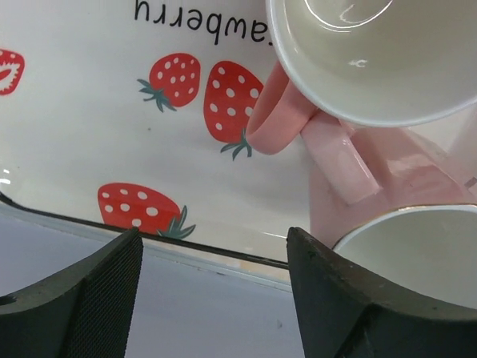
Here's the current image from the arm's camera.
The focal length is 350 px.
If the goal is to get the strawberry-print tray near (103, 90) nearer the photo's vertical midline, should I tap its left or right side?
Left

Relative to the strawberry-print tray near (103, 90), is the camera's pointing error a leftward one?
No

